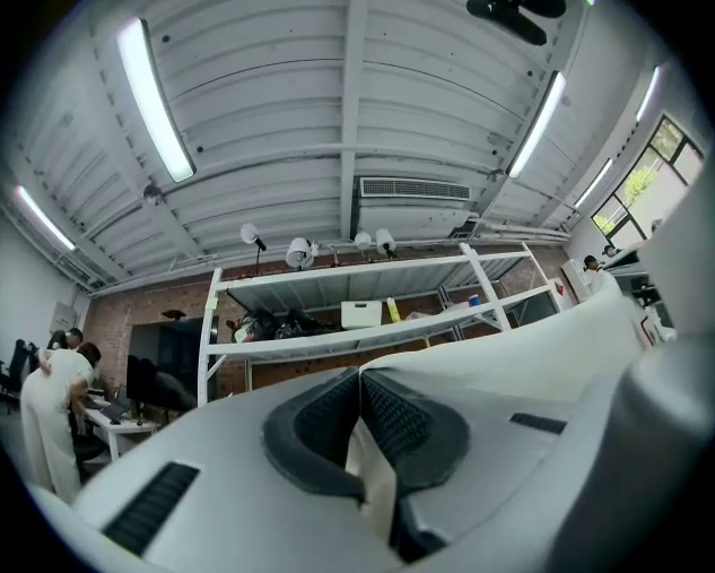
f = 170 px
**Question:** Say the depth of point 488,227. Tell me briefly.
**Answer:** The depth is 1.91m.

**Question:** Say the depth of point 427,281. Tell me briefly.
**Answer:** The depth is 1.51m.

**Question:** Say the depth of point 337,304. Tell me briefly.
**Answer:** The depth is 1.58m.

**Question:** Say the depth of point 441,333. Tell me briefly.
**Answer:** The depth is 1.57m.

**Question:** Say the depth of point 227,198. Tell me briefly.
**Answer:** The depth is 1.35m.

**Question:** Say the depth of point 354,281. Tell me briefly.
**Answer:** The depth is 1.25m.

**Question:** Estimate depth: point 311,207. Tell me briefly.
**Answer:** It's roughly 1.71m from the lens.

